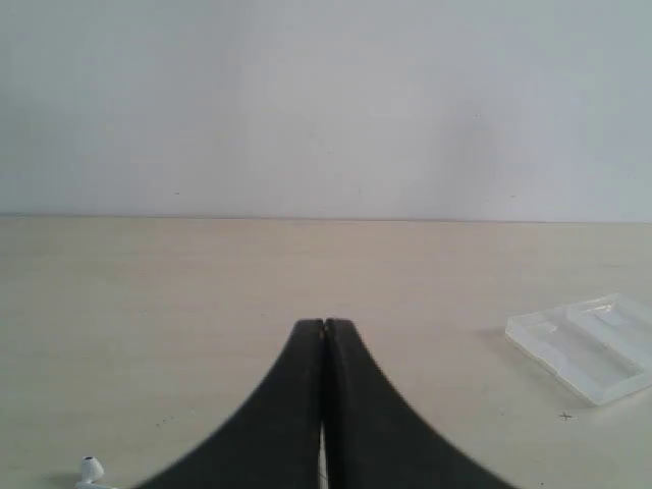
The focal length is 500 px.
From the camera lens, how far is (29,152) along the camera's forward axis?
0.606 meters

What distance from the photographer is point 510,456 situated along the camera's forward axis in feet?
1.200

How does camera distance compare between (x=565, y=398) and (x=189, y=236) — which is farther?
(x=189, y=236)

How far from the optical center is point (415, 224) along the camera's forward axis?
2.441ft

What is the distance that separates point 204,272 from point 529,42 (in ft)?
1.674

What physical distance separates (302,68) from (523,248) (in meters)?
0.388

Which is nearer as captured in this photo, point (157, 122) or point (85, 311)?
point (85, 311)

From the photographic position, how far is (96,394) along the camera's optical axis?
15.04 inches

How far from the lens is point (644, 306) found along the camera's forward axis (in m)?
0.585

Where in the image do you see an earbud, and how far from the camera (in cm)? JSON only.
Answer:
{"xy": [92, 469], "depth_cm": 31.9}

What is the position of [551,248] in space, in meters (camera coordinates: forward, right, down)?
(0.711, 0.320, 0.037)

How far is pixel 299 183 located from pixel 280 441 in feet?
2.073

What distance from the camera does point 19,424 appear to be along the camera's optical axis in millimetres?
351

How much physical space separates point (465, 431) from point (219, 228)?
402 mm

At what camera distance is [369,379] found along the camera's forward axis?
8.8 cm

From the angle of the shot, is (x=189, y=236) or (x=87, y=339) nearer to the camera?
(x=87, y=339)

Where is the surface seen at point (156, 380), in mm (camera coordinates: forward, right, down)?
(402, -133, 126)

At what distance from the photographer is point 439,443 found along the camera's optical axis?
0.070 metres
